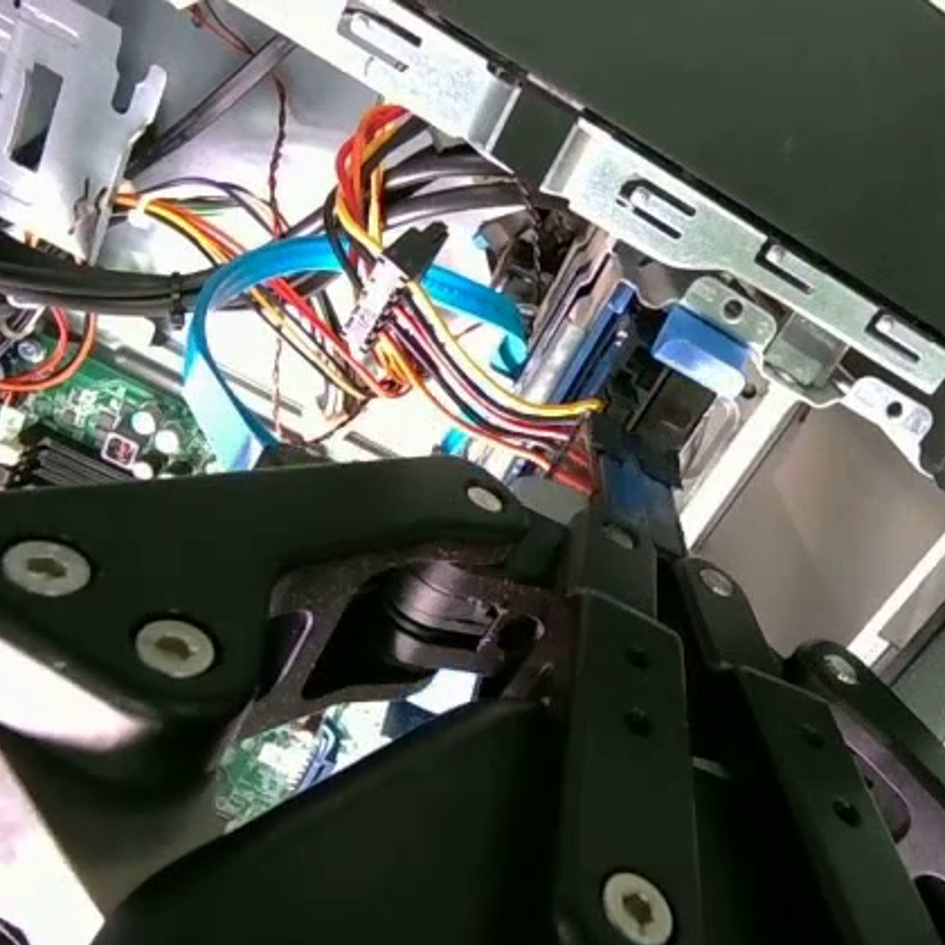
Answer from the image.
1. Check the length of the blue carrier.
About 0.7 inches.
